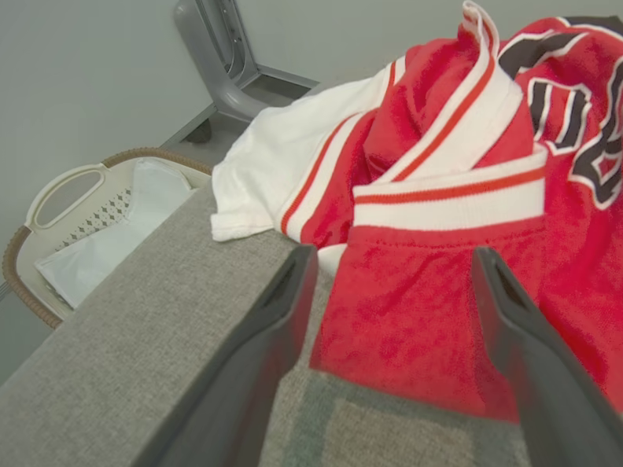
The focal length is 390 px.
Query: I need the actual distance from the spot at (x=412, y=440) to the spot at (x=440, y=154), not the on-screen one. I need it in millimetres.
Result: Straight line: 91 mm.
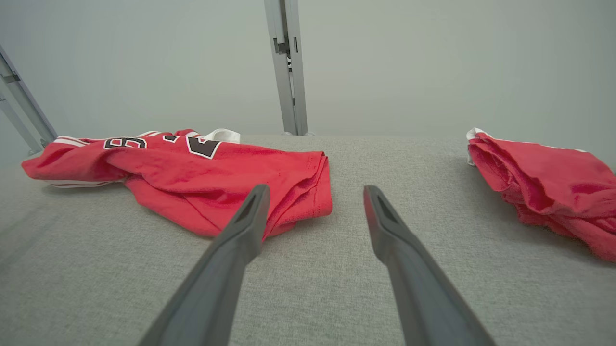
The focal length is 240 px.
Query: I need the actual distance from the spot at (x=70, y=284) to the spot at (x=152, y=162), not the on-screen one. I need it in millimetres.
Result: Straight line: 139 mm.
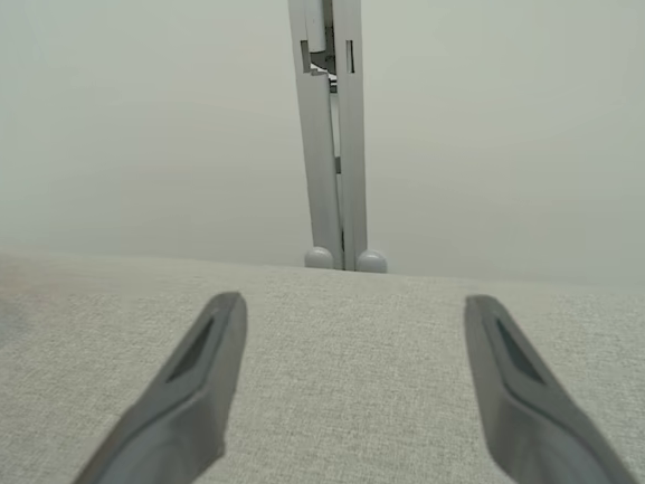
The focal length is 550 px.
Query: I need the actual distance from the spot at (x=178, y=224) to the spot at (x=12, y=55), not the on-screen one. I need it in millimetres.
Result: Straight line: 309 mm.
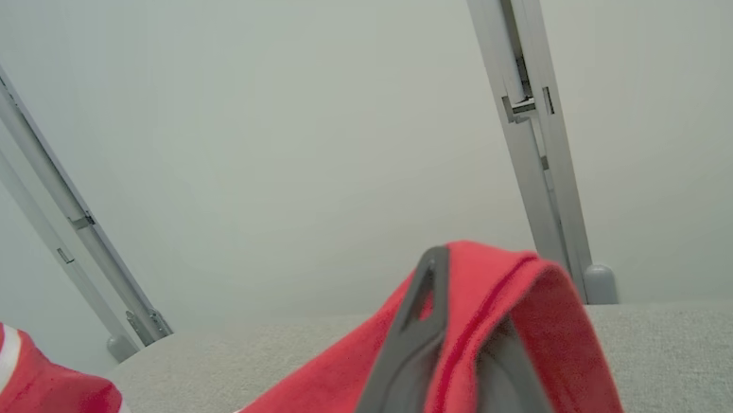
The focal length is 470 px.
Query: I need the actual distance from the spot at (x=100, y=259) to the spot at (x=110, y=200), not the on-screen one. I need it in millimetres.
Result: Straight line: 143 mm.
